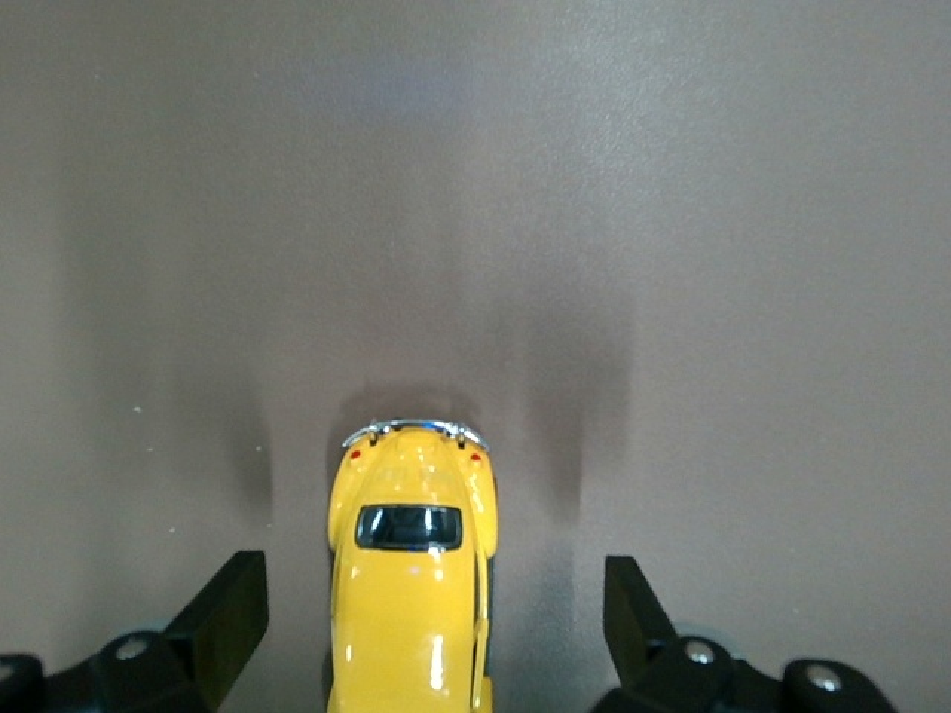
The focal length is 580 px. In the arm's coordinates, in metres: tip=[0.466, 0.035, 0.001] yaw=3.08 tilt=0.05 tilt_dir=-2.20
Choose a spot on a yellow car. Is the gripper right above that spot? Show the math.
Yellow car: pixel (412, 587)
Where the gripper would land: (441, 568)
Gap right in the image ≈ -0.006 m
Gap up in the image ≈ 0.004 m
Image right, in the arm's axes = (cos(yaw), sin(yaw)) = (cos(3.08), sin(3.08)) = (-0.998, 0.062)
Image up, in the arm's axes = (-sin(yaw), cos(yaw)) = (-0.062, -0.998)
Move = gap right × image right + gap up × image up = -0.006 × (-0.998, 0.062) + 0.004 × (-0.062, -0.998) = (0.006, -0.004) m
Target = tip + move = (0.466, 0.035) + (0.006, -0.004) = (0.472, 0.031) m
Distance to move = √(0.006² + (-0.004)²) = 0.007 m
Lined up (within 0.02 m)? 0.007 < 0.02, so yes
